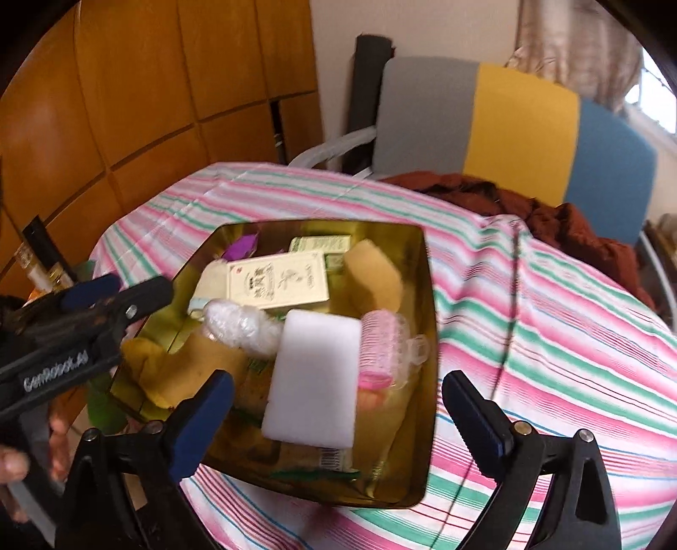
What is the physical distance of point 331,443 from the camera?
5.56 inches

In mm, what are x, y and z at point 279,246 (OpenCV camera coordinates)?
(-78, -67, 343)

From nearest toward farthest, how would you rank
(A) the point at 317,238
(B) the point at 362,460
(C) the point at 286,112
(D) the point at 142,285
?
1. (D) the point at 142,285
2. (B) the point at 362,460
3. (A) the point at 317,238
4. (C) the point at 286,112

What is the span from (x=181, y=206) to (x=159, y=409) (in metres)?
0.515

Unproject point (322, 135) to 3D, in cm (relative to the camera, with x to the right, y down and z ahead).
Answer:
(-9.2, -94.8, 132.4)

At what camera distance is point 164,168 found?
70.5 centimetres

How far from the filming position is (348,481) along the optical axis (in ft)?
0.537

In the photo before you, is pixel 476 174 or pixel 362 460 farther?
pixel 476 174

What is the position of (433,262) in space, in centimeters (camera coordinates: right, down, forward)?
(12.1, -4.3, 31.6)

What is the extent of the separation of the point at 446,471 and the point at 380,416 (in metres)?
0.073

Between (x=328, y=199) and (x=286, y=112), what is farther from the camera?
(x=286, y=112)

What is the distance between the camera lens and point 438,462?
6.35 inches

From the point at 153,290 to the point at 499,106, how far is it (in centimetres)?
98.8

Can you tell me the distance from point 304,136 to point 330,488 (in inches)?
57.49

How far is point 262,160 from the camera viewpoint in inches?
42.64

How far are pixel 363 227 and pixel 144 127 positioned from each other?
2.864 feet

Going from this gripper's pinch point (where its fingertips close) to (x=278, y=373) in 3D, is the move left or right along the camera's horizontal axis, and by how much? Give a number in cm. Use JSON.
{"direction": "left", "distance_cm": 4.0}

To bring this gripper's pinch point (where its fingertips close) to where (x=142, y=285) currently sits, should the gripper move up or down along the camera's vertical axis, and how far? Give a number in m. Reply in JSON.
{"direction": "up", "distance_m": 0.043}

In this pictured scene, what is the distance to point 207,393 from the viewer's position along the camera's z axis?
86 mm

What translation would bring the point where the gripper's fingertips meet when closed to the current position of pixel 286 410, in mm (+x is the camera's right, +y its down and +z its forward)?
(-33, 34, 21)

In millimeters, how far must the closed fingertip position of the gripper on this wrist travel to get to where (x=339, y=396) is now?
41

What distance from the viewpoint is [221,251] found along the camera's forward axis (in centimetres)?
34.1

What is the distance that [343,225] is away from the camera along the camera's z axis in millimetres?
311

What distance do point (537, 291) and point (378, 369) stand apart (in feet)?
0.826

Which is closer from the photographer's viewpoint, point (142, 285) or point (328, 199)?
point (142, 285)

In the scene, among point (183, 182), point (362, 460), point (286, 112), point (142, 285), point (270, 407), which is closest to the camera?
point (142, 285)

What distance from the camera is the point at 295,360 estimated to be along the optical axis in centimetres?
17.2
